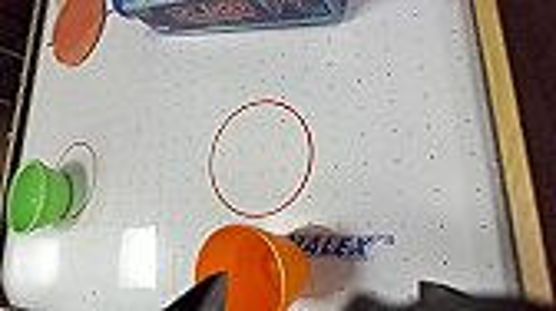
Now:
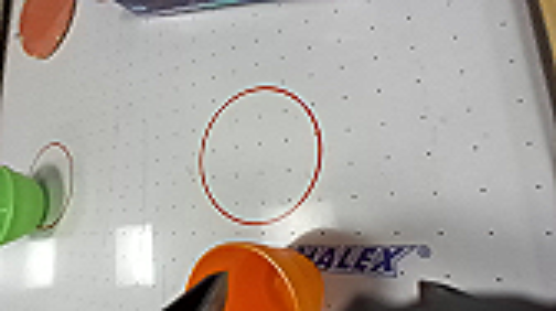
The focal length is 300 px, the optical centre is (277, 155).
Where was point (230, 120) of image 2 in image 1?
[237, 128]
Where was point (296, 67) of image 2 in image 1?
[294, 85]
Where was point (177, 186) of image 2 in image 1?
[189, 183]
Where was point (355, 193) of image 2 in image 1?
[337, 191]
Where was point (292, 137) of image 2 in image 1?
[288, 143]
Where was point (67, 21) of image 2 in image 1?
[97, 35]
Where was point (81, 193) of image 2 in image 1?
[103, 187]
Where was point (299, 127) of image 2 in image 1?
[294, 135]
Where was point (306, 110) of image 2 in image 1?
[300, 121]
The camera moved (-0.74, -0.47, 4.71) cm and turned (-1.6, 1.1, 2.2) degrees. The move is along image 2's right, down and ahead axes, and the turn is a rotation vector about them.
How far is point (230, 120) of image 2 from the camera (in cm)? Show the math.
In image 1: (237, 128)
Lens distortion: small
Without the rotation = (237, 128) rotated by (1.6, -1.1, -2.2) degrees = (230, 121)
Disparity in y = 121 - 120 = 1 px, too small to triangulate
Depth ≈ 28.2 cm
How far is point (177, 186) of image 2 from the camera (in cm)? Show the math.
In image 1: (189, 183)
Lens distortion: small
Without the rotation = (189, 183) rotated by (1.6, -1.1, -2.2) degrees = (184, 178)
Disparity in y = 178 - 186 = -8 px, too small to triangulate
Depth ≈ 30.2 cm
